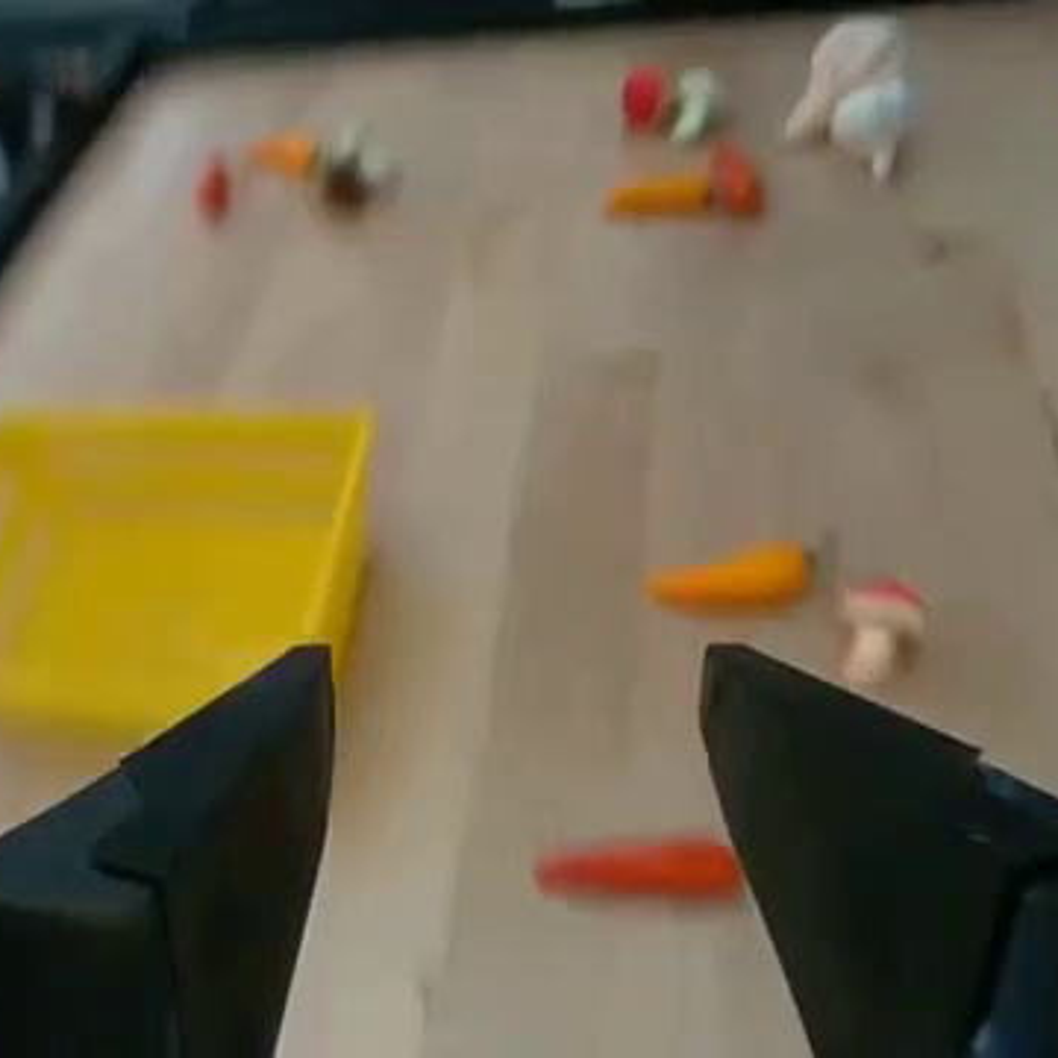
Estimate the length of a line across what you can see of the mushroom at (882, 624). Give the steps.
Physical size: about 3.1 cm
Edges: (880, 684), (884, 581)
Size in pixels = sqrt((884 - 880)^2 + (684 - 581)^2) = 103 px
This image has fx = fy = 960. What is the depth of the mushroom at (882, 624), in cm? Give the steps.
Depth = focal length * physical size / size in pixels = 960 * 3.1 / 103 = 28.9 cm
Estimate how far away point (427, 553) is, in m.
0.351
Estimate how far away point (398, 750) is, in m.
0.304
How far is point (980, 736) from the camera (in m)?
0.276
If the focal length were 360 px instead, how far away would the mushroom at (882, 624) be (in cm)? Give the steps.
Depth = focal length * physical size / size in pixels = 360 * 3.1 / 103 = 10.8 cm
